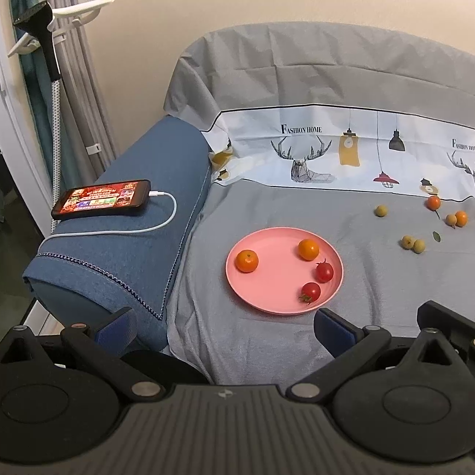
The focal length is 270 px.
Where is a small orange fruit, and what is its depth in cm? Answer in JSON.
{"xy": [247, 259], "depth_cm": 46.1}
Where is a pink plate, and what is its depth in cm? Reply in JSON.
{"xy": [272, 287], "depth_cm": 44.5}
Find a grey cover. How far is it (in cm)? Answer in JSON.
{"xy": [274, 63], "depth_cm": 64.7}
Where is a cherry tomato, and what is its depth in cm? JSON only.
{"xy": [310, 291], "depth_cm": 40.6}
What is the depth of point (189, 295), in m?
0.426
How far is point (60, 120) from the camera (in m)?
0.695
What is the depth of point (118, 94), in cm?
93.1
